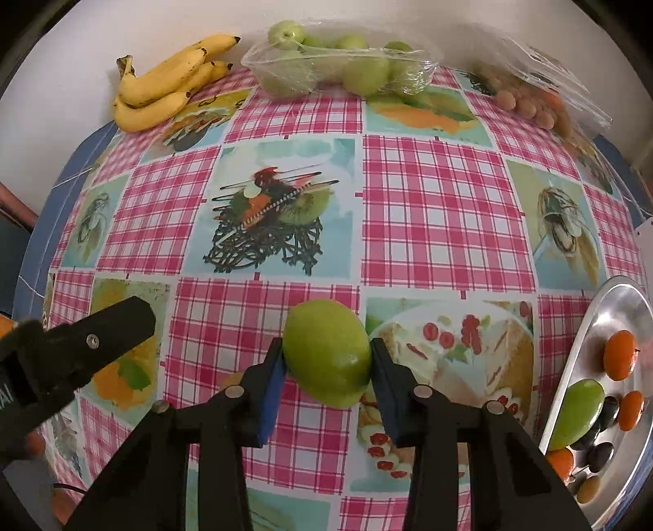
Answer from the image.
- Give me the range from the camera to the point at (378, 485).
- Approximately 4.0 inches.
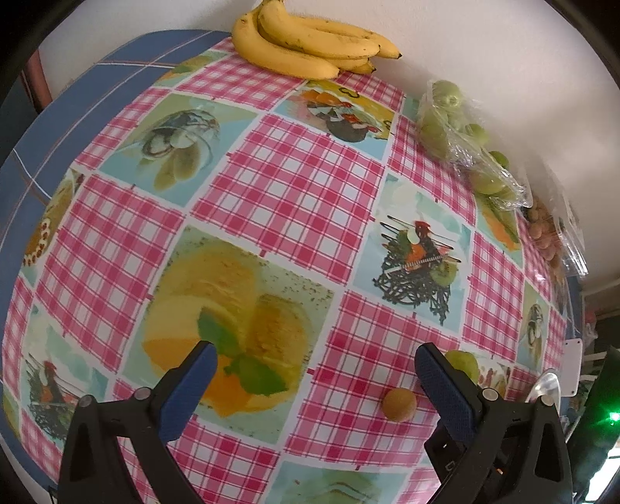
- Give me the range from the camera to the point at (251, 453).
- Approximately 4.7 inches.
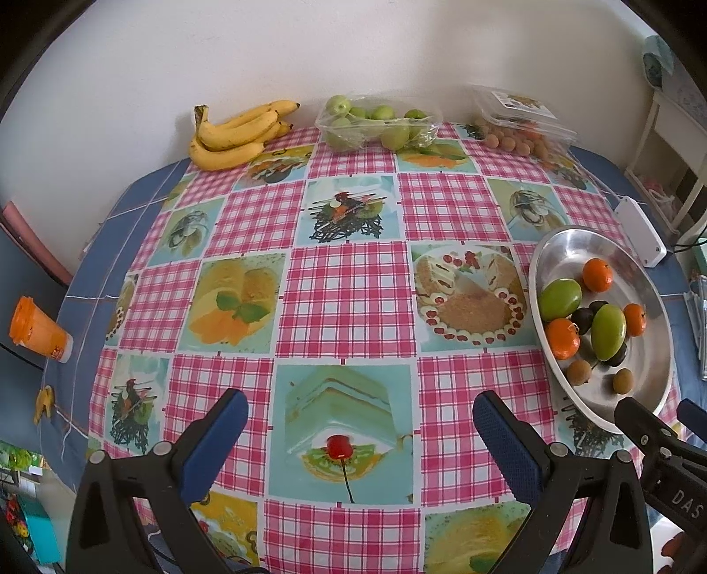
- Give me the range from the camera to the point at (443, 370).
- Approximately 8.3 inches.
